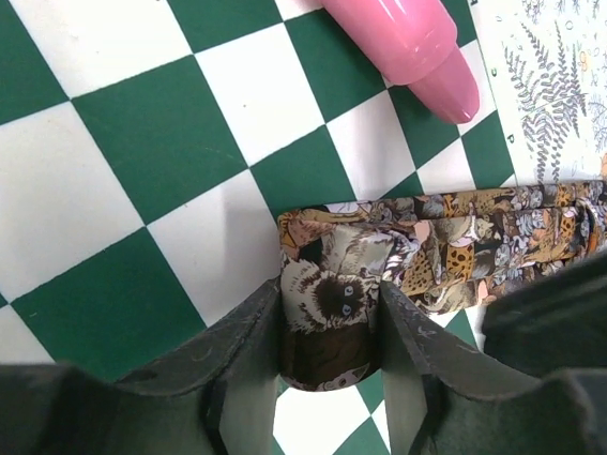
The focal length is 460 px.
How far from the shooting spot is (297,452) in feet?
0.539

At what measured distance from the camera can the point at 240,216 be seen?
0.149m

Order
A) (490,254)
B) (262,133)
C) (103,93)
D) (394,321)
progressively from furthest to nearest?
(490,254) > (262,133) > (103,93) > (394,321)

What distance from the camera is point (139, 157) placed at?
5.14 inches

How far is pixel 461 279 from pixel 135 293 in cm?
13.6

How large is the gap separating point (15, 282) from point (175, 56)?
7.3 cm

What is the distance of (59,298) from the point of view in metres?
0.120

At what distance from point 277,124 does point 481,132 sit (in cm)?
12.2

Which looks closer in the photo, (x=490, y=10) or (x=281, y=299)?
(x=281, y=299)

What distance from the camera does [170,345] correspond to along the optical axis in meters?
0.137

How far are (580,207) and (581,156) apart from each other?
2.34 inches

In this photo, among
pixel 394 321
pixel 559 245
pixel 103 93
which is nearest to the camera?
pixel 394 321

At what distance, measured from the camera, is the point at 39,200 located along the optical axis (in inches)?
4.61

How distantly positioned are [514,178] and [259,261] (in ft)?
0.541

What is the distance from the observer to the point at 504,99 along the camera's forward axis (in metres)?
0.240

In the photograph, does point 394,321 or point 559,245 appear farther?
point 559,245

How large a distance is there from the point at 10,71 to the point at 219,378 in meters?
0.092

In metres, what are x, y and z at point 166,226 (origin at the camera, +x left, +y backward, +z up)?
(0.039, -0.135, 0.000)

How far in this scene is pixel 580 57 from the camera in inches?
11.65

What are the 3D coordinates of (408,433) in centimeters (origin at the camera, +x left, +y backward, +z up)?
(-1.8, -7.8, -3.6)

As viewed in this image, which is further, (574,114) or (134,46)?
(574,114)

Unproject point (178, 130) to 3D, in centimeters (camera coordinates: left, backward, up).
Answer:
(3.6, -13.7, 2.8)

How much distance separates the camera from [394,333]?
0.331 ft
